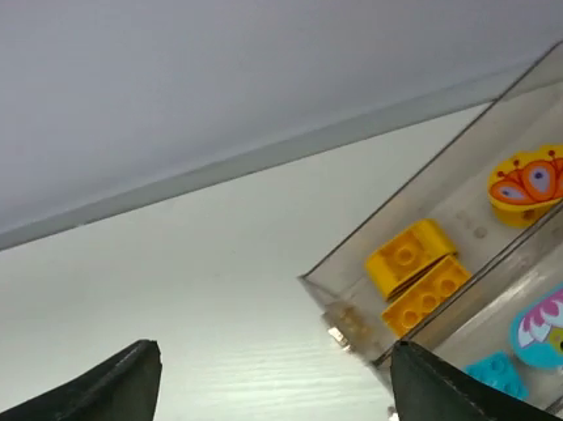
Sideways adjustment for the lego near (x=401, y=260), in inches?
3.5 in to the right
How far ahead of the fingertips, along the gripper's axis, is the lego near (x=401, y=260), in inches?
6.6 in
